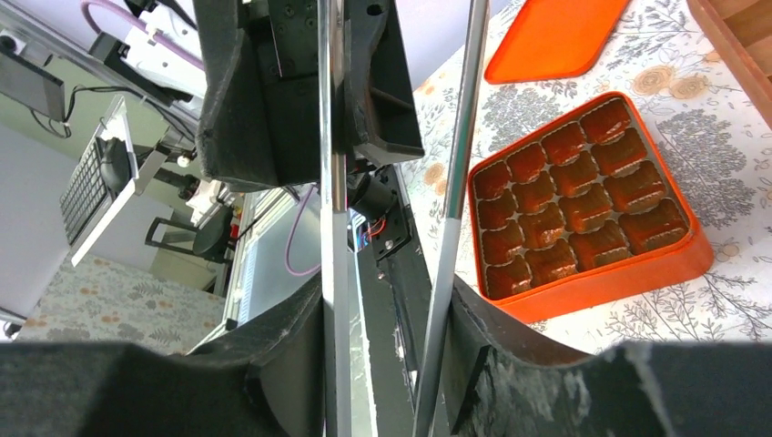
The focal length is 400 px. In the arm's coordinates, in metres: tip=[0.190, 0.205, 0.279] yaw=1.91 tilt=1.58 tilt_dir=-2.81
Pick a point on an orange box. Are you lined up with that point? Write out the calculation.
Orange box: pixel (620, 270)
Going straight down, the gripper lands at: (630, 413)
Offset right in the image ≈ 0.042 m, after correcting for the viewing angle (in raw pixels, the point is left of the landing spot)
Offset up in the image ≈ 0.087 m
Image right, in the arm's axes = (cos(yaw), sin(yaw)) = (cos(1.91), sin(1.91)) = (-0.333, 0.943)
Image up, in the arm's axes = (-sin(yaw), cos(yaw)) = (-0.943, -0.333)
Move = offset right × image right + offset up × image up = 0.042 × (-0.333, 0.943) + 0.087 × (-0.943, -0.333) = (-0.096, 0.011) m
New position = tip + move = (0.190, 0.205) + (-0.096, 0.011) = (0.094, 0.216) m
Length of the move = √((-0.096)² + 0.011²) = 0.097 m
Lined up (within 0.02 m)? 0.097 ≥ 0.02, so no
